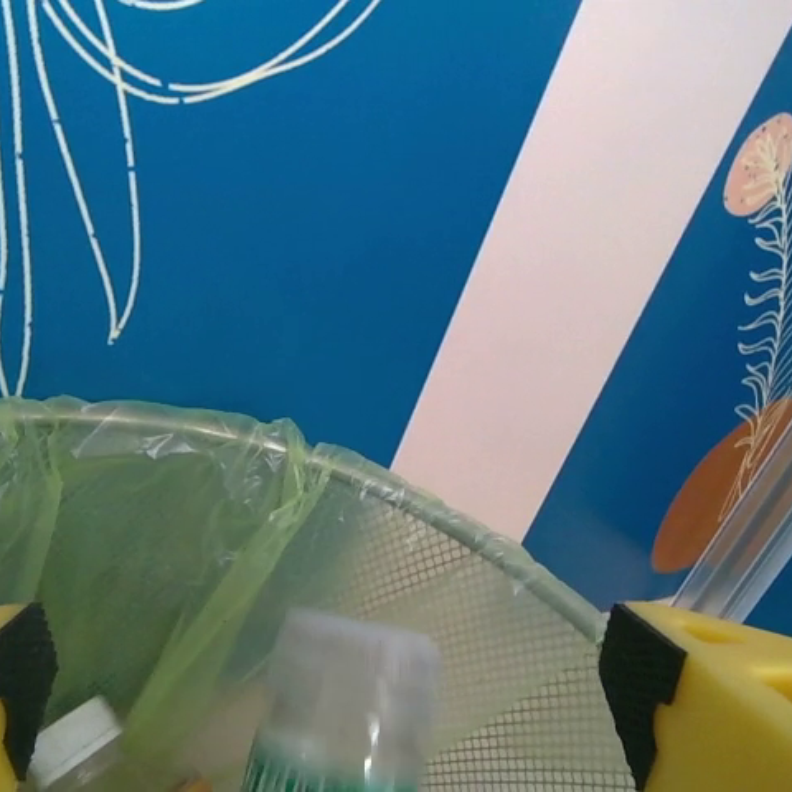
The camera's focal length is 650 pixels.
Compute the x-y correction (tool frame, no approach) needed to point the gripper at the white cap at 78,740. 0.086 m to the left, then 0.140 m down
What is the projected distance from the fingertips to the white cap at 78,740 along the approach direction? 0.085 m
